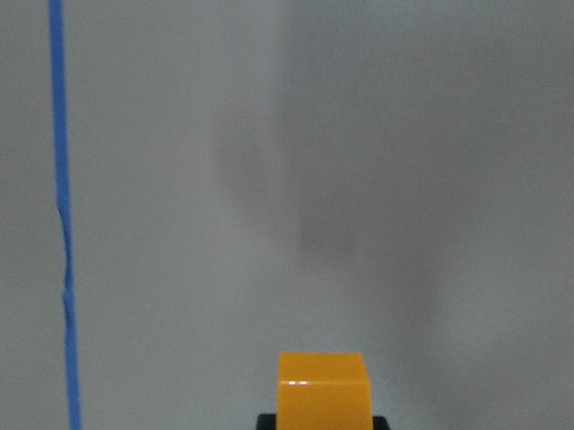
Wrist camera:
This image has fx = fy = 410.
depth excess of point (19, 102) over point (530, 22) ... 5.6 centimetres
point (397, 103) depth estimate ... 21.6 centimetres
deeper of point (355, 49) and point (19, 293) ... Point (19, 293)
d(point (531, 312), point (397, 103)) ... 13.4 centimetres
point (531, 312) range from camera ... 22.4 centimetres
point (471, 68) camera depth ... 20.7 centimetres
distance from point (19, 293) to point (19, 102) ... 12.7 centimetres
